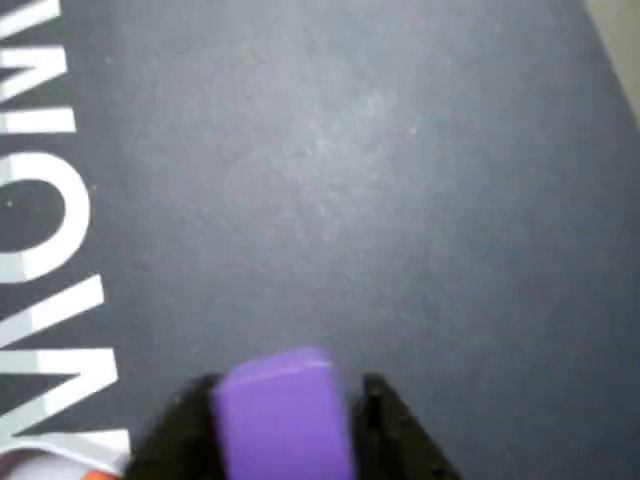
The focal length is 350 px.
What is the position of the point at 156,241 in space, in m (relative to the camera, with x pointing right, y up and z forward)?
(-0.045, 0.001, 0.098)

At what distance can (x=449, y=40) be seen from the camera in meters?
0.11

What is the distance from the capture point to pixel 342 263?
10.2cm

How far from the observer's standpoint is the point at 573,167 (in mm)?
112

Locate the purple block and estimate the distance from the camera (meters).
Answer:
[282,416], 0.075 meters

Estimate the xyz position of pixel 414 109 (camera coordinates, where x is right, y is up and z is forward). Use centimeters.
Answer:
(3.0, 4.2, 10.8)

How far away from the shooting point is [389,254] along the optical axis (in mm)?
103

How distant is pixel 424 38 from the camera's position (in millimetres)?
111

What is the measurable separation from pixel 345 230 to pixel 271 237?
0.86 inches

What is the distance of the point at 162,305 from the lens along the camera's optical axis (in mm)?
96

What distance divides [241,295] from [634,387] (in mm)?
127

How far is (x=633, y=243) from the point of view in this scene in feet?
0.37

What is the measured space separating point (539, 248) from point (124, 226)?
123 millimetres

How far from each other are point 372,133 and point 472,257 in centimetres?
4.9

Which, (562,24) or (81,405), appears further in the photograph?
(562,24)

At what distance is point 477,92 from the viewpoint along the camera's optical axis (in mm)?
111
